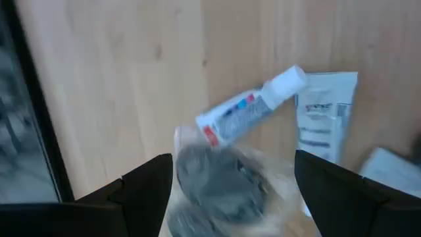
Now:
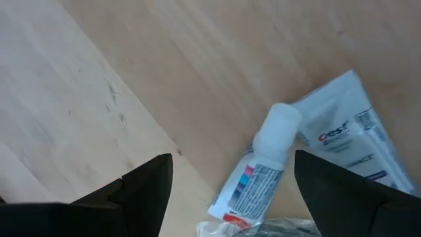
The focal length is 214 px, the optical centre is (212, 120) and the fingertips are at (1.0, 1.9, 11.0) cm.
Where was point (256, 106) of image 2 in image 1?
[282, 62]
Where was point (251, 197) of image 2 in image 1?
[237, 120]
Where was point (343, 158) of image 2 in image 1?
[312, 124]
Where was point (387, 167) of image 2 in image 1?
[332, 143]
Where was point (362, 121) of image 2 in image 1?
[339, 109]
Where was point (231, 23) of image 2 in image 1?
out of view
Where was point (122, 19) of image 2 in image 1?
out of view
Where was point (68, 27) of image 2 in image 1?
out of view
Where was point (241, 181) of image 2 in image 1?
[239, 104]
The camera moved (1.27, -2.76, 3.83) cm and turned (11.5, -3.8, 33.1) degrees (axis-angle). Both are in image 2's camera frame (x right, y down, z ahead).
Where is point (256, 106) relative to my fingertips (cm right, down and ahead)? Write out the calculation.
Same point in image 1: (282, 62)
Lens distortion: small
With the camera's turn undone = (282, 62) rotated by (-11.5, 3.8, -33.1) degrees = (263, 72)
Shift in y = 72 - 106 = -34 px
Pixels from centre = 72 - 120 = -48 px
Depth = (focal length · move down - pixels from centre · move ahead) / shift = (214 · (-2.76) - (-48) · 3.83) / (-34) = (-590.64 - (-183.84)) / (-34) = -406.8 / (-34) = 12.0 cm
Right of the camera = (x - centre x) · depth / focal length = (256 - 212) · 12.0 / 214 = 2.5 cm
Down from the camera = (y - centre y) · depth / focal length = (106 - 120) · 12.0 / 214 = -0.8 cm
Offset = (right, down, depth) - fingertips = (2.5, -0.8, 12.0) - (1.0, 1.9, 11.0) = (1.5, -2.7, 1.0) cm
Would closing now pinch that exact spot? no
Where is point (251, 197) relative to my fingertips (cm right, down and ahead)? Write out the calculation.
Same point in image 1: (237, 120)
Lens distortion: small
With the camera's turn undone = (237, 120) rotated by (-11.5, 3.8, -33.1) degrees = (259, 143)
Shift in y = 143 - 197 = -54 px
Pixels from centre = 143 - 120 = 23 px
Depth = (focal length · move down - pixels from centre · move ahead) / shift = (214 · (-2.76) - 23 · 3.83) / (-54) = (-590.64 - 88.09) / (-54) = -678.73 / (-54) = 12.6 cm
Right of the camera = (x - centre x) · depth / focal length = (251 - 212) · 12.6 / 214 = 2.3 cm
Down from the camera = (y - centre y) · depth / focal length = (197 - 120) · 12.6 / 214 = 4.5 cm
Offset = (right, down, depth) - fingertips = (2.3, 4.5, 12.6) - (1.0, 1.9, 11.0) = (1.3, 2.6, 1.6) cm
Would closing now pinch that exact spot? no
